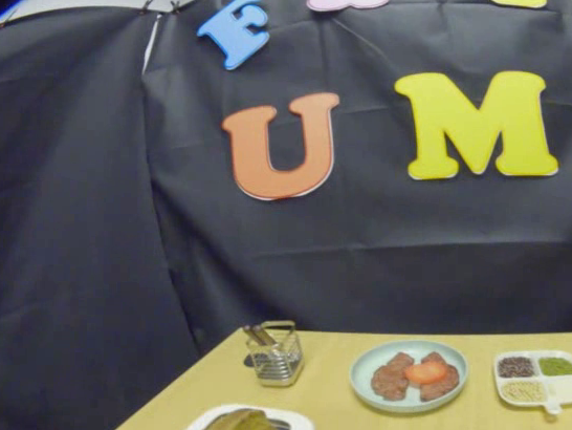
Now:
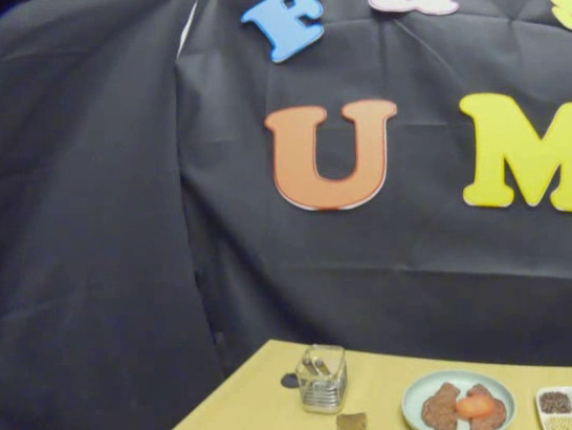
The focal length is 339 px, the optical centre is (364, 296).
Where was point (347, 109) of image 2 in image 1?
[294, 105]
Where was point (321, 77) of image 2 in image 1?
[269, 78]
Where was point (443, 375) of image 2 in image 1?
[398, 346]
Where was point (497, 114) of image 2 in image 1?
[432, 91]
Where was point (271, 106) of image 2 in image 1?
[227, 110]
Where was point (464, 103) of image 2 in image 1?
[399, 85]
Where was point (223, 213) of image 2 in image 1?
[191, 211]
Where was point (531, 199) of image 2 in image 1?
[476, 168]
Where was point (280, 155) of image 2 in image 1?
[237, 153]
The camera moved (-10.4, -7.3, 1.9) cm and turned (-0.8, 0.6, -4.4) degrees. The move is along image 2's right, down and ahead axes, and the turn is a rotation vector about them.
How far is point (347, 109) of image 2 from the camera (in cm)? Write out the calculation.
In image 1: (294, 105)
Lens distortion: too large to triangulate
Estimated depth ≈ 68.9 cm
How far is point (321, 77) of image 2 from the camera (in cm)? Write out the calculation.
In image 1: (269, 78)
Lens distortion: too large to triangulate
Estimated depth ≈ 66.8 cm
